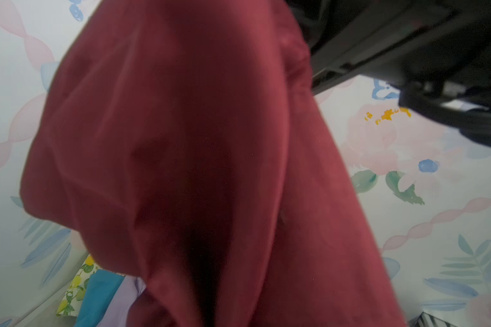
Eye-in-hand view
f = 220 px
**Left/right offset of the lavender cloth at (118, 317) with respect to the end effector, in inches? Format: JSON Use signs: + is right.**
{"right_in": -6.1}

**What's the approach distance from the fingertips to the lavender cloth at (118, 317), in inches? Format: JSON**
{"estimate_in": 5.0}

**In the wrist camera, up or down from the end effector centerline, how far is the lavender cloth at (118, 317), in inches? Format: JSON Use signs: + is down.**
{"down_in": 10.8}

